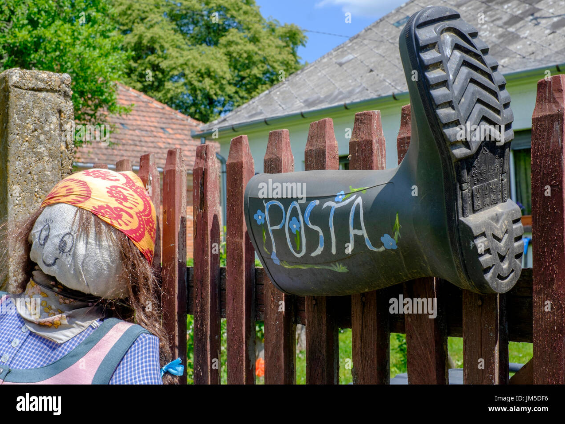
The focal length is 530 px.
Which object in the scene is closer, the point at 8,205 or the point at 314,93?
the point at 8,205

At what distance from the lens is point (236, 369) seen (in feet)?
6.97

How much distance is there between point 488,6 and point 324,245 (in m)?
7.91

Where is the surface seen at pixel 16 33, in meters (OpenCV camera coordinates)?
(-4.59, -3.08, 9.15)

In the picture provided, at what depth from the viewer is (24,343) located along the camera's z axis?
1.76m

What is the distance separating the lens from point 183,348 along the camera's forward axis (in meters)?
2.40

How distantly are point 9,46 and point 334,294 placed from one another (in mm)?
9784

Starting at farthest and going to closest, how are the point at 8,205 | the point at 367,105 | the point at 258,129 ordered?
the point at 258,129 → the point at 367,105 → the point at 8,205

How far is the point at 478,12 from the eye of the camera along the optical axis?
26.4 feet

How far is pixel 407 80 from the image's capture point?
1.26 m

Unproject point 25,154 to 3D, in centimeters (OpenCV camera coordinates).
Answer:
(-124, -28, 256)

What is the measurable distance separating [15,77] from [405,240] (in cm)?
213

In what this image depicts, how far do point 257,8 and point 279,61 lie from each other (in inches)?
155

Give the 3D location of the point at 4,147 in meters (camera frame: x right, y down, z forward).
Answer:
(-1.35, -0.31, 2.57)

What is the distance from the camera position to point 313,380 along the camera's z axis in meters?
1.88

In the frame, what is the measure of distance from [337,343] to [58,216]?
1.05 meters

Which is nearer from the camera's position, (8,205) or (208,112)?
(8,205)

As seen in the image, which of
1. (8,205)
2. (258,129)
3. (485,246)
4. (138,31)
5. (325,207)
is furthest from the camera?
(138,31)

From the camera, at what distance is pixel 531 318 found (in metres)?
1.46

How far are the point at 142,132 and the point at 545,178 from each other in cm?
1531

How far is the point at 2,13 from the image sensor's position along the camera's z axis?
30.4ft

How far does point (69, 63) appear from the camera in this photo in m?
9.49

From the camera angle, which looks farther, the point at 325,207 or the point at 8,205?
the point at 8,205
